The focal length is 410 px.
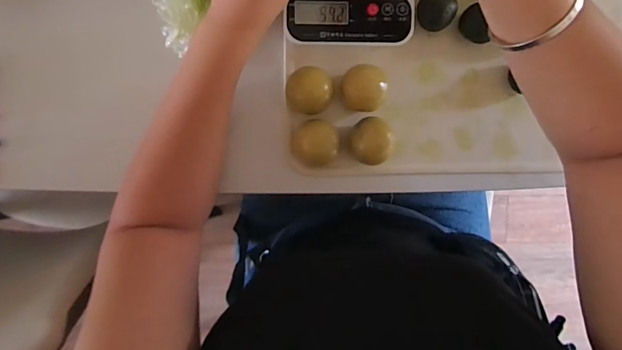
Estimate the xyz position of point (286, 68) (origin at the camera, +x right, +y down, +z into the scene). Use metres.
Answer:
(-0.026, -0.112, 0.432)

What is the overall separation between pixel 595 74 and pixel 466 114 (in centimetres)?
16.0

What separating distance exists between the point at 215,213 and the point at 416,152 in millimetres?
819

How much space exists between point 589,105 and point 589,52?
0.038 meters

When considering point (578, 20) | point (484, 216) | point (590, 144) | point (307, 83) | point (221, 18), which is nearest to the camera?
point (578, 20)

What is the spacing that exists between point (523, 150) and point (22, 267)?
1.091 m

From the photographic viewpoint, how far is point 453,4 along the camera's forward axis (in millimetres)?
399

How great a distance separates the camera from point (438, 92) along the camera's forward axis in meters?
0.438

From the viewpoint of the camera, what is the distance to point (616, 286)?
26.8cm

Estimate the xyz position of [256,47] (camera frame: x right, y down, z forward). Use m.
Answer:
(-0.048, -0.113, 0.362)

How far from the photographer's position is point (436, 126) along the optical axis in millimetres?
443

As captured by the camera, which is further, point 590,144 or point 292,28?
point 292,28

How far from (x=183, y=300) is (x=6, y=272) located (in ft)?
2.924

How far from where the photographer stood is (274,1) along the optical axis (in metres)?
0.349

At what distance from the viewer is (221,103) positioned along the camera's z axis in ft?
1.239

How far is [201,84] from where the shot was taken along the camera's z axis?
1.171ft

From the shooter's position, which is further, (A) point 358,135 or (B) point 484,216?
(B) point 484,216

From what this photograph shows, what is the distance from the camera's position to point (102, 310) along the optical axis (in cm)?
30.8

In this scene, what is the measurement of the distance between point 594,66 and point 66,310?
1.609 feet

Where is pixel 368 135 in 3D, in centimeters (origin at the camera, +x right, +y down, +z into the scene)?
(5.7, -3.9, 41.1)

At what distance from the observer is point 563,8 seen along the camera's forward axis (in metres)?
0.266

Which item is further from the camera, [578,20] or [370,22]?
[370,22]

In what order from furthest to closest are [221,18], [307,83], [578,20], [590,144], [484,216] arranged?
1. [484,216]
2. [307,83]
3. [221,18]
4. [590,144]
5. [578,20]
